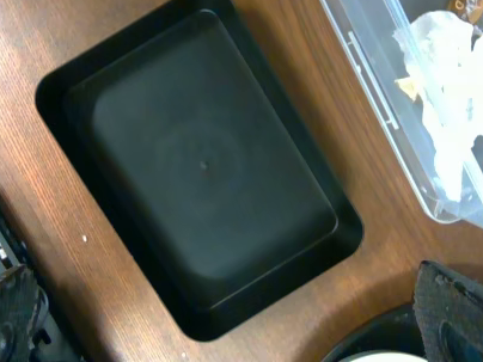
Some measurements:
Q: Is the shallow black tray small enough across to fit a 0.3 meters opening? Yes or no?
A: Yes
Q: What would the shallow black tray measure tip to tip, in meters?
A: 0.284
